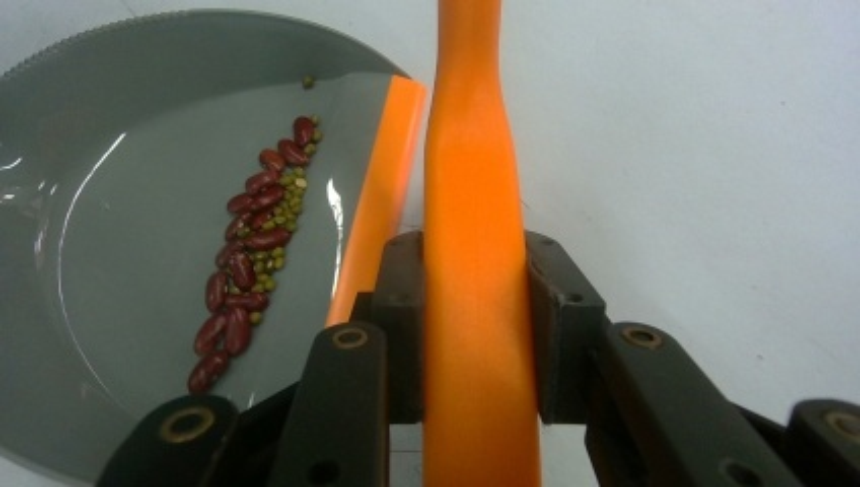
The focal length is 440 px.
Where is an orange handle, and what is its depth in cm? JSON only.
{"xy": [481, 453], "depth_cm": 7.7}
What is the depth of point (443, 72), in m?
0.114
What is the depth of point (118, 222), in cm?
17.8
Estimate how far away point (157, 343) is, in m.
0.159
